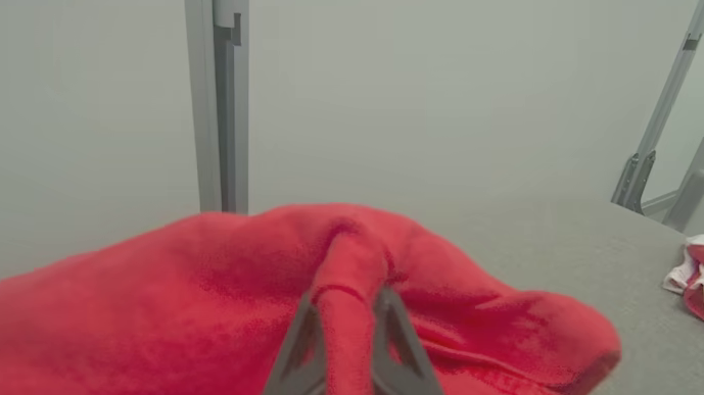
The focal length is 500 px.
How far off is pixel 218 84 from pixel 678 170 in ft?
3.23

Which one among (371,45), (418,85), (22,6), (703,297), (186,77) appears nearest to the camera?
(703,297)

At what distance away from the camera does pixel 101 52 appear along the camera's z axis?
525mm

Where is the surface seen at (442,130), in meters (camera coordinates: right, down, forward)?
(0.147, -0.107, 0.829)

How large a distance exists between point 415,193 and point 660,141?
0.66 meters

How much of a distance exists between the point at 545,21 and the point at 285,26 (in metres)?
0.45

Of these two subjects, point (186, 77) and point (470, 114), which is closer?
point (186, 77)

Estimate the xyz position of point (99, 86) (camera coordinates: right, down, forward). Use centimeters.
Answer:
(-26.0, -11.4, 53.5)

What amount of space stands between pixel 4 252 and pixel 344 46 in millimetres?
469

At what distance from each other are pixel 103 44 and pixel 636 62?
949 millimetres

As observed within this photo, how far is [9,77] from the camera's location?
0.49 meters

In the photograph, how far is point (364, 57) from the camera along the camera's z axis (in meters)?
0.70

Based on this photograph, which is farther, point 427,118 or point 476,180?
point 476,180

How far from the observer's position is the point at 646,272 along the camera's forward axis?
422mm

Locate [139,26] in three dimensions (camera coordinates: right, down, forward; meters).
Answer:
(-0.216, -0.173, 0.535)

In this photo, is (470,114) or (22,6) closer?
(22,6)

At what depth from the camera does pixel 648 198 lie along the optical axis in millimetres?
1234

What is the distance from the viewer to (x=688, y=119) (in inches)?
41.50

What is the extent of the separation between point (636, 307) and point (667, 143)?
900mm

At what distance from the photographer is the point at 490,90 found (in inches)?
33.19

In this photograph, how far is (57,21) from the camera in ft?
1.62

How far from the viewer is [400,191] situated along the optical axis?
2.752ft

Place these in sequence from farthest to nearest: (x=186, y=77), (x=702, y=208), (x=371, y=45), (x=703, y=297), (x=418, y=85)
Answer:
(x=702, y=208)
(x=418, y=85)
(x=371, y=45)
(x=186, y=77)
(x=703, y=297)
